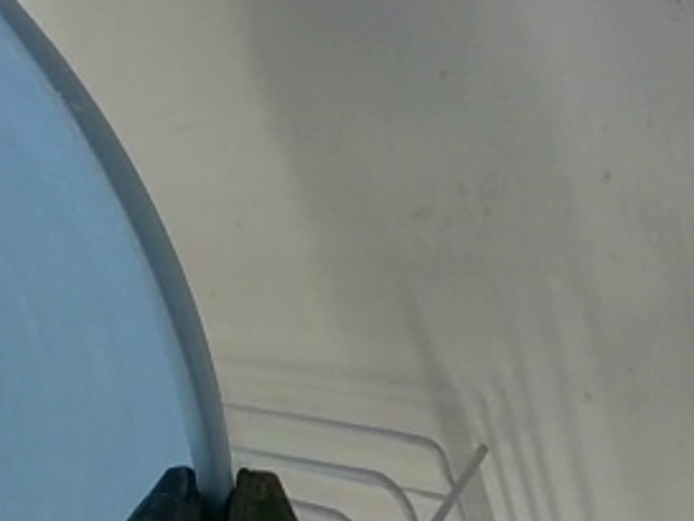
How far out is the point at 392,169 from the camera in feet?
1.053

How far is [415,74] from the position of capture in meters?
0.300

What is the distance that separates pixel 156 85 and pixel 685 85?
0.193 m

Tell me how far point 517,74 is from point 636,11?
37mm

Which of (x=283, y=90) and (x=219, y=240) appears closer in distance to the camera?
(x=283, y=90)

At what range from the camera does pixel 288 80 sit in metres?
0.330

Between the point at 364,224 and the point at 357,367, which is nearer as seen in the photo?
the point at 364,224

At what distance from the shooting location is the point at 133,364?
146mm

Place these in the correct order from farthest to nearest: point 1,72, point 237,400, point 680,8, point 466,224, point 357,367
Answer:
point 237,400
point 357,367
point 466,224
point 680,8
point 1,72

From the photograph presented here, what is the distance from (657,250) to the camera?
278mm

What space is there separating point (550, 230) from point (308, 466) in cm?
17.3

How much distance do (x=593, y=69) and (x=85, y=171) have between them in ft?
0.562

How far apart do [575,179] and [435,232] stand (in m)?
0.054

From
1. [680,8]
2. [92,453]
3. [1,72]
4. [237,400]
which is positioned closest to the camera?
[1,72]

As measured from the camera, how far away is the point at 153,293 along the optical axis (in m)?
0.127

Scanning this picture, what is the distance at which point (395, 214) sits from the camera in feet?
1.079

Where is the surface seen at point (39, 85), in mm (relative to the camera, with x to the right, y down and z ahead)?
(-39, -22, 127)

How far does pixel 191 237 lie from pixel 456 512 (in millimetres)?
150

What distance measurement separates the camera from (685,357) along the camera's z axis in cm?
28.8

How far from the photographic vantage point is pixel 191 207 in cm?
39.1

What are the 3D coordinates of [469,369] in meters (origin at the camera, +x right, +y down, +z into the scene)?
(0.041, 0.038, 0.340)

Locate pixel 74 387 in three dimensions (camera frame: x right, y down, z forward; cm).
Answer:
(-4.3, 2.0, 15.4)

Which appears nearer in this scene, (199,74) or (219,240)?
(199,74)
